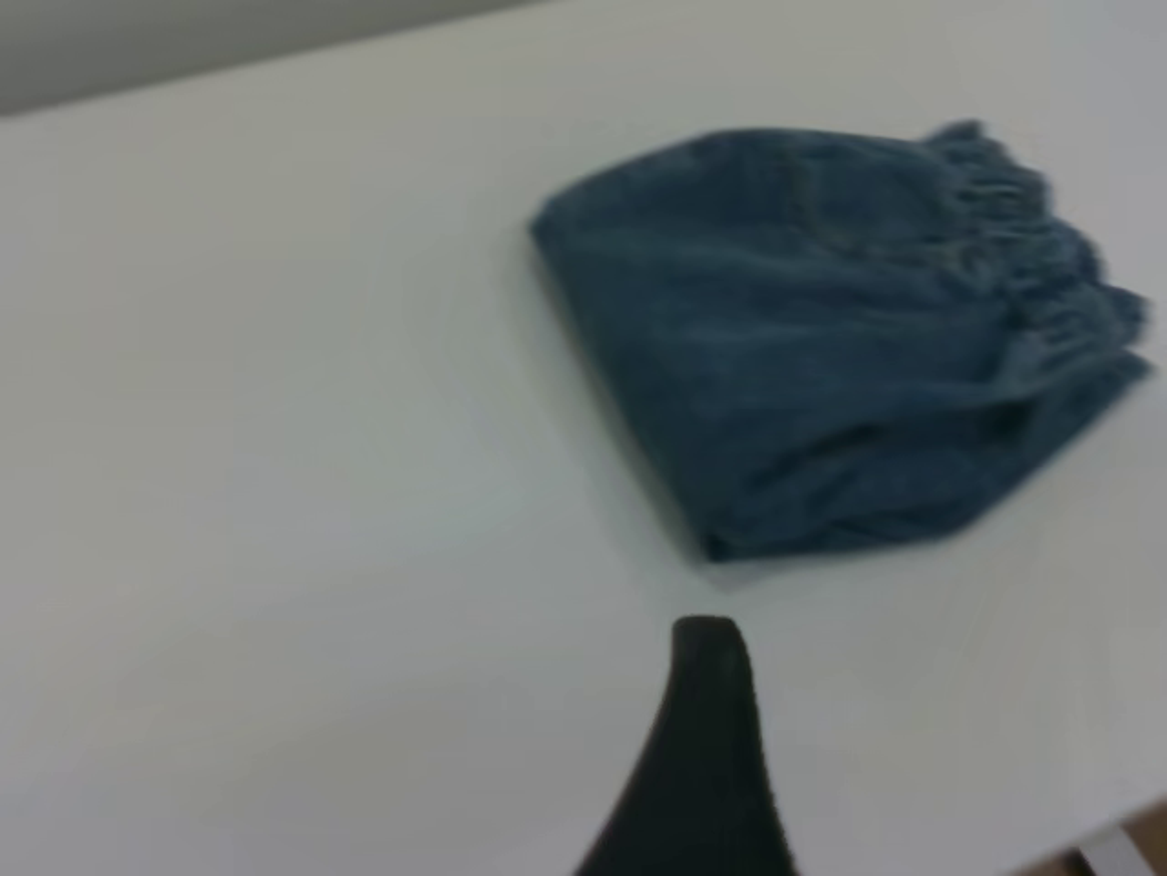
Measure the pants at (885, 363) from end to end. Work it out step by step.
Actual size ≈ 22.4 cm
Endpoints: (755, 128), (972, 520)
Size in pixels = √((972 - 755)² + (520 - 128)²) = 448 px
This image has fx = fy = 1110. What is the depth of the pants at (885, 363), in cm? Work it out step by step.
Depth = focal length × actual size / size in pixels = 1110 × 22.4 / 448 = 55.5 cm
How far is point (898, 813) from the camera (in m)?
0.440
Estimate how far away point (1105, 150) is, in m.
0.677
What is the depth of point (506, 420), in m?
0.540
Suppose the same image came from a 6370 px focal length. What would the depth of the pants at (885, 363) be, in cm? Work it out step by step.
Depth = focal length × actual size / size in pixels = 6370 × 22.4 / 448 = 318.5 cm
